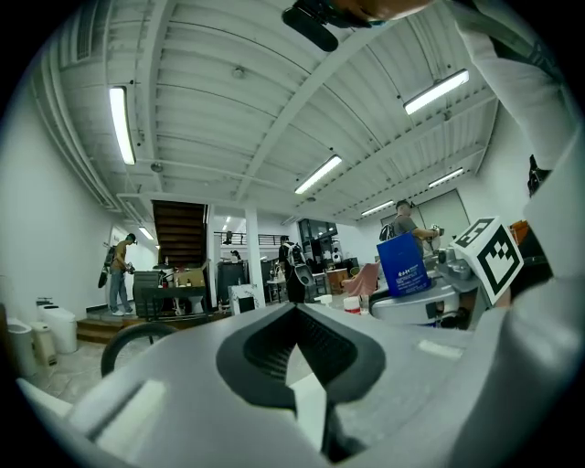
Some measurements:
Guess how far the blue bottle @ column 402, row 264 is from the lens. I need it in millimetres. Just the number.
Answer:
152
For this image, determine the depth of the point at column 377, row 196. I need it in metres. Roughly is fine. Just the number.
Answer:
3.98
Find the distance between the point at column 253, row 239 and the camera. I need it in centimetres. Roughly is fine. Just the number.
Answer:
296
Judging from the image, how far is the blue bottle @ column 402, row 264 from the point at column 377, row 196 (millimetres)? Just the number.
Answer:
4771
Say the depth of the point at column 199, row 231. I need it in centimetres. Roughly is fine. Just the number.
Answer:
319
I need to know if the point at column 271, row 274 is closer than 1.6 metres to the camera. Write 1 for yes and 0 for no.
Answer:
0
